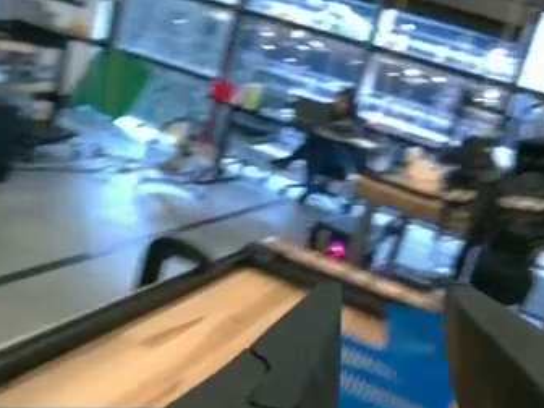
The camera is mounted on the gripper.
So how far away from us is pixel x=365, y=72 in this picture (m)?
4.01 m

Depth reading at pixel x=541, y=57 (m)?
3.44 m

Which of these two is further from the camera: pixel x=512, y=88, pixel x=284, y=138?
pixel x=284, y=138

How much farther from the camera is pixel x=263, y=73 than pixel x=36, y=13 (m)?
0.58 m

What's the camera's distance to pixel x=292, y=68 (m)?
4.30 m

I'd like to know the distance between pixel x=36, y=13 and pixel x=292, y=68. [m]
1.82 m

